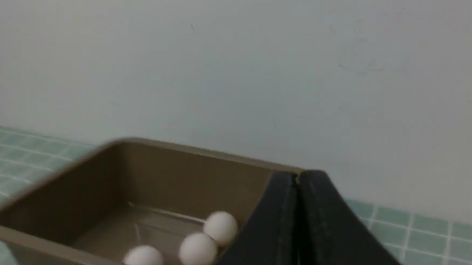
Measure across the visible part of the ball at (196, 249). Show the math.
Actual span ~ 4.1 cm
Edges: (179, 249), (217, 249)
Apparent span = 217 - 179 = 38 px
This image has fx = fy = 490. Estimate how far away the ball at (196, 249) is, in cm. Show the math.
Depth = focal length * actual span / apparent span = 490 * 4.1 / 38 = 52.9 cm
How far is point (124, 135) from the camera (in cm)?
82.3
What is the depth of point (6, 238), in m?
0.466
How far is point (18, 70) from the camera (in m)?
0.866
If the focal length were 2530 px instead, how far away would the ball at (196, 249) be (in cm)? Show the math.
Depth = focal length * actual span / apparent span = 2530 * 4.1 / 38 = 273.0 cm
